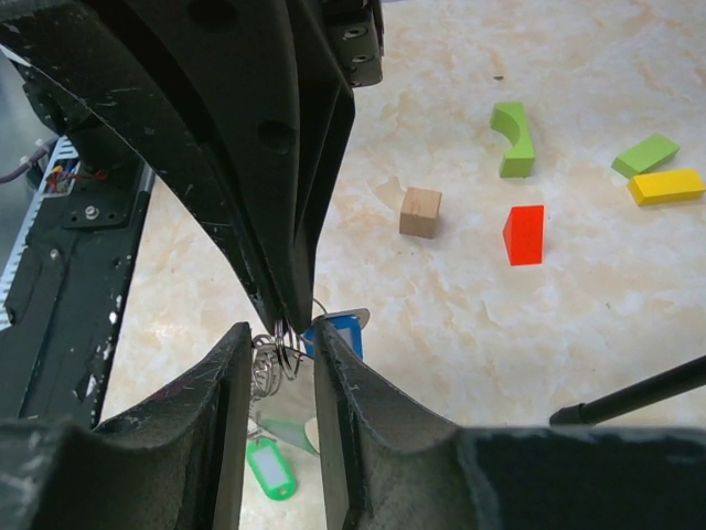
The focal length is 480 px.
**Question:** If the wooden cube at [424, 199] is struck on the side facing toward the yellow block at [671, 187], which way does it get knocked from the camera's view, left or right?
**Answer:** left

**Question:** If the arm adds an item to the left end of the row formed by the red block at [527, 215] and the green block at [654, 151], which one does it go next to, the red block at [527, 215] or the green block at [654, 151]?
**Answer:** the red block

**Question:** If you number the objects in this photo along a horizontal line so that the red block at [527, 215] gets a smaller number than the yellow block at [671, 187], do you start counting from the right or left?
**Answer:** left

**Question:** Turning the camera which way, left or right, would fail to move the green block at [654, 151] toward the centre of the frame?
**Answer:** left

